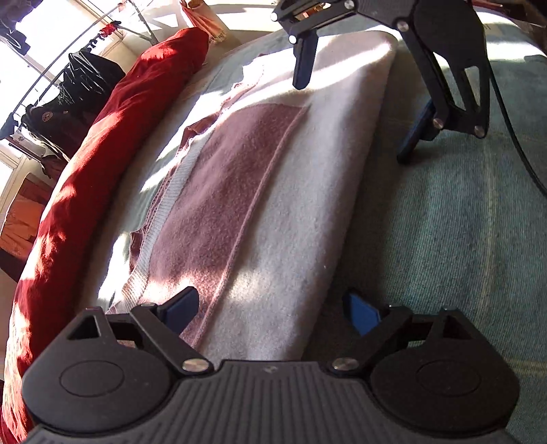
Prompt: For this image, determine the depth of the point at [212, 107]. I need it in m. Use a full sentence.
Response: The point at [212, 107] sits 0.422 m from the camera.

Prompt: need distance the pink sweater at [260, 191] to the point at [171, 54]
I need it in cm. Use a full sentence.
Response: Going straight from the pink sweater at [260, 191] to the point at [171, 54] covers 72.2 cm.

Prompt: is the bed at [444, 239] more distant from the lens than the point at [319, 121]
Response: no

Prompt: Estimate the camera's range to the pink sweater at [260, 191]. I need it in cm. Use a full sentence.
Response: In this image, the depth of the pink sweater at [260, 191] is roughly 20.8 cm.

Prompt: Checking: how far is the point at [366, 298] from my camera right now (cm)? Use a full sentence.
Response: From the viewpoint of this photo, the point at [366, 298] is 11.1 cm away.

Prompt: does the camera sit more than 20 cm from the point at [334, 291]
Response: no

